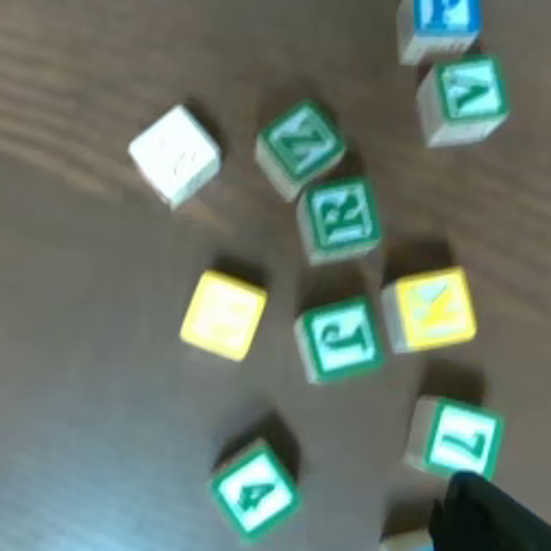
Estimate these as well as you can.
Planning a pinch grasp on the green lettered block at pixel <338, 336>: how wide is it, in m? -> Approx. 0.033 m
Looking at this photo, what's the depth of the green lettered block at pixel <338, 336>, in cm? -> Approx. 30.5 cm
